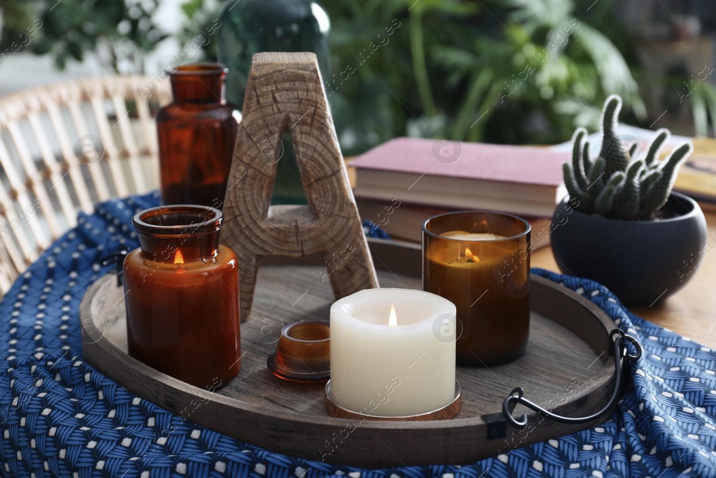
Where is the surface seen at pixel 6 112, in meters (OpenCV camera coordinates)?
(-0.59, -0.21, 1.07)

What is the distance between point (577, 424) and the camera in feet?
1.54

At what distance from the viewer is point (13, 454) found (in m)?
0.52

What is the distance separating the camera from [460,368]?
590 mm

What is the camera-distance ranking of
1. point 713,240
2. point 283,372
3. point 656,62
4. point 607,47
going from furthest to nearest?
point 656,62, point 607,47, point 713,240, point 283,372

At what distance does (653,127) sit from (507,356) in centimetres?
319

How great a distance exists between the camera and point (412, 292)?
0.52m

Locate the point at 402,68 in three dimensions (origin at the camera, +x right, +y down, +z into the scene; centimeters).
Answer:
(21, -79, 294)

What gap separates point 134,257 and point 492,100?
8.09ft

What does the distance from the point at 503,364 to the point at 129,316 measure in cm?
34

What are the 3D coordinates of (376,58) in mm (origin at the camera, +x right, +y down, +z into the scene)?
(82, -810, 2859)

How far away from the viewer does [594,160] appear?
2.56ft

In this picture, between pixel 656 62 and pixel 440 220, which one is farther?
pixel 656 62

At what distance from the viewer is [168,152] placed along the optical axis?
78cm

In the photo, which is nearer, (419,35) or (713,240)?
(713,240)

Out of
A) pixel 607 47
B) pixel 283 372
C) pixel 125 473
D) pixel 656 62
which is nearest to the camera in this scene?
pixel 125 473

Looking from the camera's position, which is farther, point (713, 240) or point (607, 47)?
point (607, 47)

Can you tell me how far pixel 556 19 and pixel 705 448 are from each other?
2.58 meters

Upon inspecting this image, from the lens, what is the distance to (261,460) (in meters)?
0.42

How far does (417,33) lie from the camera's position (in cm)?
263

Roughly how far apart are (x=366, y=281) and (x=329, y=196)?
10cm

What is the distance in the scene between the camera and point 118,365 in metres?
0.52

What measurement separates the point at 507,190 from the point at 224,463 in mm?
571
